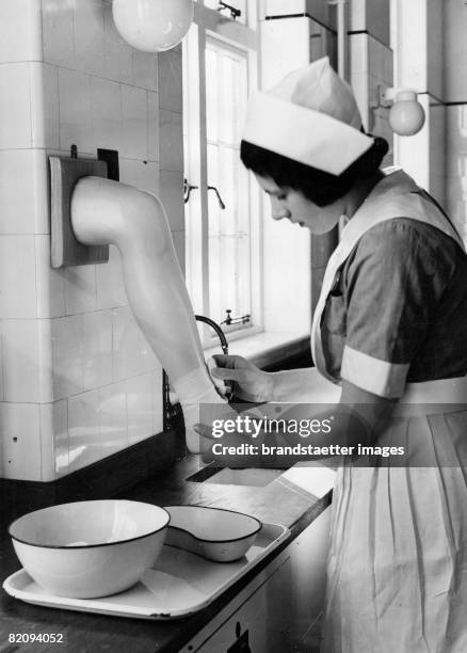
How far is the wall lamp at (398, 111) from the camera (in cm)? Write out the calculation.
Edge pixels: (372, 110), (424, 110)
Real span ≈ 16.8 cm
Apparent span = 424 − 372 = 52 px
Focal length ≈ 930 px
Distance from the camera = focal length × real span ÷ apparent span = 930 × 16.8 ÷ 52 = 300.5 cm
